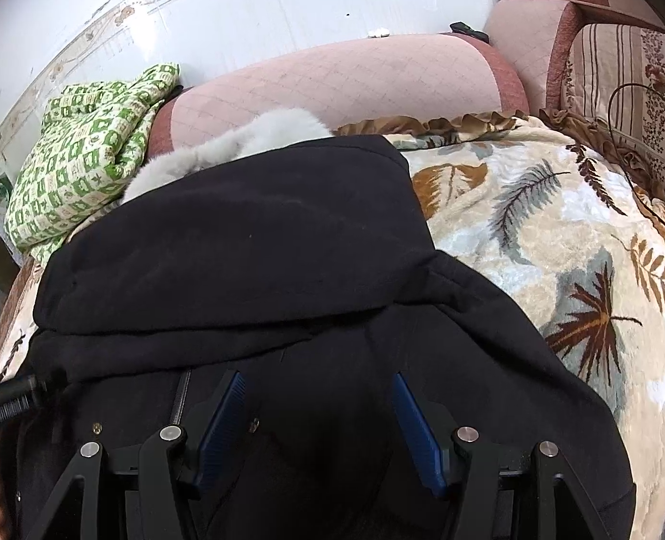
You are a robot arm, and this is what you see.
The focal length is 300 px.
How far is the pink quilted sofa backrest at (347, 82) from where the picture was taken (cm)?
around 43.0 centimetres
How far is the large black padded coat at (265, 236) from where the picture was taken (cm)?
around 18.3 centimetres
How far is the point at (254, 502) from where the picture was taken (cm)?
around 10.2 centimetres
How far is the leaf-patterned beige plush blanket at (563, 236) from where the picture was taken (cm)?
around 22.5 centimetres
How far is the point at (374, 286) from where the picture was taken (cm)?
around 16.1 centimetres
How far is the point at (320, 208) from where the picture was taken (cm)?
around 19.4 centimetres
